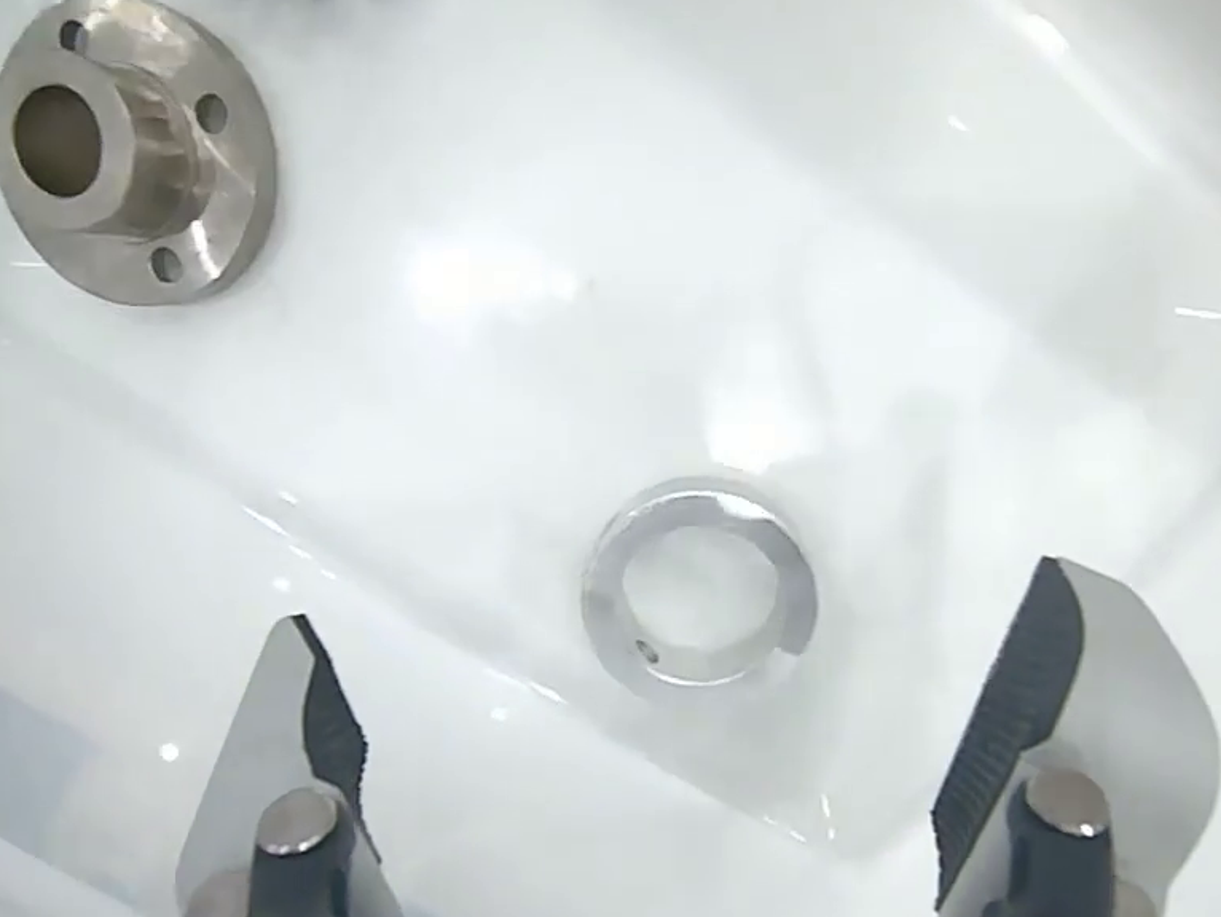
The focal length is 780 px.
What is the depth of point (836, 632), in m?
0.184
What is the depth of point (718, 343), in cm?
16.3
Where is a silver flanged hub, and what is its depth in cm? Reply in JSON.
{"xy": [131, 157], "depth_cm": 13.2}
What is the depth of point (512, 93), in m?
0.148
